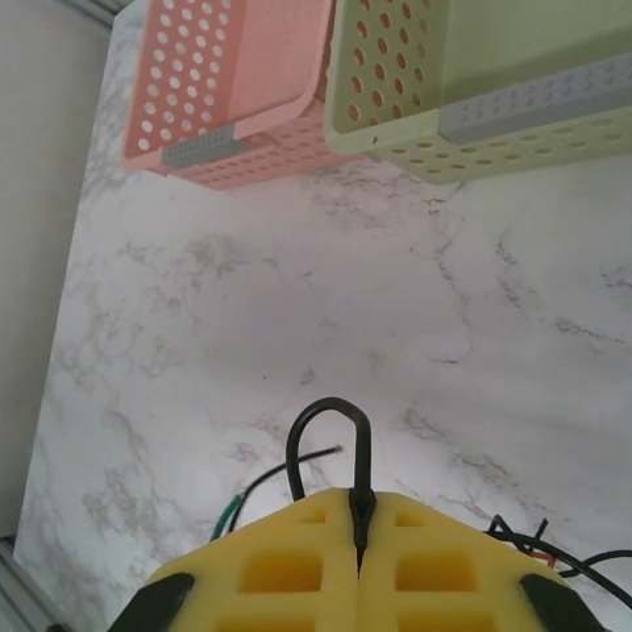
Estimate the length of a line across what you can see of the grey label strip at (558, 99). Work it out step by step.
Actual size ≈ 1.5 cm
Opposite edges: (553, 75), (564, 120)
Size in the image = √((564 − 553)² + (120 − 75)²) = 46 px
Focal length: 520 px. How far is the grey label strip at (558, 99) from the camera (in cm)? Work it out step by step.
Distance from the camera = focal length × actual size / size in the image = 520 × 1.5 / 46 = 17.0 cm
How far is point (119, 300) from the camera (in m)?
0.54
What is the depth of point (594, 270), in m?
0.23
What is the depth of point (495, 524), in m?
0.24
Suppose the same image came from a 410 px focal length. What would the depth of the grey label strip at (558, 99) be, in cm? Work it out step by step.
Distance from the camera = focal length × actual size / size in the image = 410 × 1.5 / 46 = 13.4 cm
